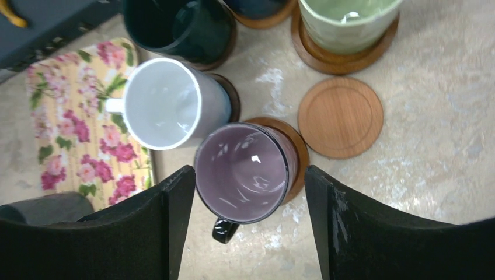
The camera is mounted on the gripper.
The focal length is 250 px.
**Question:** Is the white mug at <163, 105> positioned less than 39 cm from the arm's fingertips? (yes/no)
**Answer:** Yes

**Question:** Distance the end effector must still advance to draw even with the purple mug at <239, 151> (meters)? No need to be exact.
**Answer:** 0.10 m

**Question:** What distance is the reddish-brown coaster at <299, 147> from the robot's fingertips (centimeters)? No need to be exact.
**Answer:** 15 cm

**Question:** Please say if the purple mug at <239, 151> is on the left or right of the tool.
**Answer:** Left

